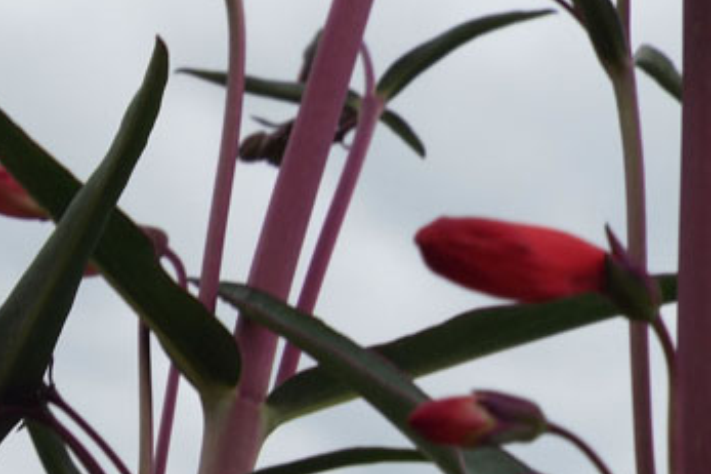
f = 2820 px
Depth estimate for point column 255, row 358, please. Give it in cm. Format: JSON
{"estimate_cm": 24.3}
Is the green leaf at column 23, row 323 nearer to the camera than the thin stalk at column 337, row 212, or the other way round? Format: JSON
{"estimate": "green leaf"}
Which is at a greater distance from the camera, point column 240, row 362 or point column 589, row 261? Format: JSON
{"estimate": "point column 240, row 362"}
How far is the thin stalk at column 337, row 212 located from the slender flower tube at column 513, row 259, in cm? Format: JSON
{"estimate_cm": 6.4}
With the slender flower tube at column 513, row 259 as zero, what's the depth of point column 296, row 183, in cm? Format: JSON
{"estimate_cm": 5.2}
